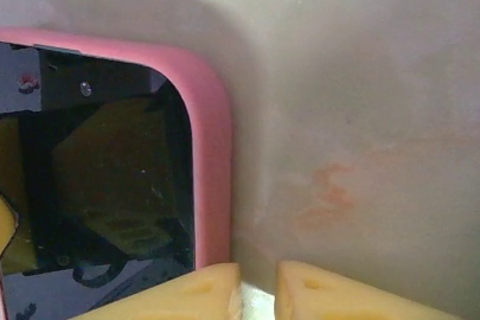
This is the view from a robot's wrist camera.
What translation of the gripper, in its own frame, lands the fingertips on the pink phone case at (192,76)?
Left by 0.012 m, up by 0.041 m, forward by 0.008 m
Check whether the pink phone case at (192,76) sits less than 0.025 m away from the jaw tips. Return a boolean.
False
